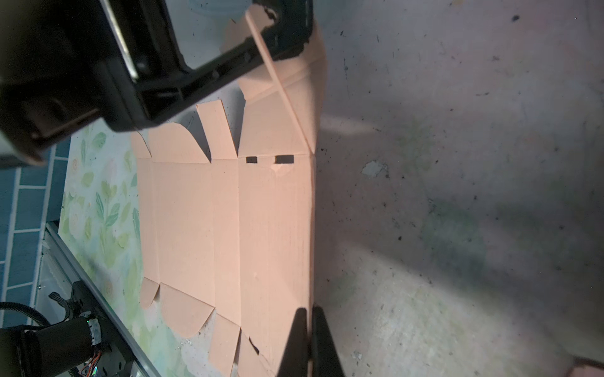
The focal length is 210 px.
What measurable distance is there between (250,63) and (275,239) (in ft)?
0.28

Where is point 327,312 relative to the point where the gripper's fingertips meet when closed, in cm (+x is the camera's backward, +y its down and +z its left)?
(-7.2, 3.4, -1.6)

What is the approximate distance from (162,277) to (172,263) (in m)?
0.04

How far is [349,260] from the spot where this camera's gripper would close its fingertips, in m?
0.07

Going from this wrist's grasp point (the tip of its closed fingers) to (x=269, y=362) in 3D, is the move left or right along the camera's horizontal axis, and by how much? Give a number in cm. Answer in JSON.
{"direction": "left", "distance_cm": 2.4}

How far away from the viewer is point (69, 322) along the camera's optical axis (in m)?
0.31

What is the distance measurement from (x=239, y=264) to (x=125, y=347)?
284 mm

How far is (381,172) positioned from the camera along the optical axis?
0.489ft

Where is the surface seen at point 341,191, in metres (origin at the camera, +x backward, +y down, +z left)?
(-0.162, -0.004, -0.026)

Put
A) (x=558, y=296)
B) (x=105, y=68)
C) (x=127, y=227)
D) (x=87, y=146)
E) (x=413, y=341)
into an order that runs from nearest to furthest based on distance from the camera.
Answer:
(x=105, y=68) → (x=558, y=296) → (x=413, y=341) → (x=127, y=227) → (x=87, y=146)

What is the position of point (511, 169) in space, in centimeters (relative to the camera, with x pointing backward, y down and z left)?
(-11.8, -1.4, -11.3)

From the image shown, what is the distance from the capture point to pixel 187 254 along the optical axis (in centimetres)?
21.6

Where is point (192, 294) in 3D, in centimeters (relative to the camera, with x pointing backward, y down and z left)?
(-21.9, 9.4, 11.8)

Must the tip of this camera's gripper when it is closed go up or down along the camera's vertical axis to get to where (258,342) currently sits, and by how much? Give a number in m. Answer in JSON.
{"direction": "down", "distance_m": 0.045}

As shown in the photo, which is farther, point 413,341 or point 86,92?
point 413,341

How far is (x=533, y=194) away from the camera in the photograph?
11.4cm

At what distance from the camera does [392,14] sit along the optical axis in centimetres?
14.7

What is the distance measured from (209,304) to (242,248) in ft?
0.28

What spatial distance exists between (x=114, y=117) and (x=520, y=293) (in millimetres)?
205

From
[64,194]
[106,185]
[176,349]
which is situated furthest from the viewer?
[64,194]

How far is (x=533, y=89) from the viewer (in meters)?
0.11

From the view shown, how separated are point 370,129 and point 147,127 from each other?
0.426 feet

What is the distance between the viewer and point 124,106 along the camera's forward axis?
0.08m

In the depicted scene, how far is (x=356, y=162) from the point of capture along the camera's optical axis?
157 mm

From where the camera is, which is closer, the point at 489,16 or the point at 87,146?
the point at 489,16

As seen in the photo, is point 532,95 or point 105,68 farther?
point 532,95

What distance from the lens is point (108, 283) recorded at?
1.104 ft
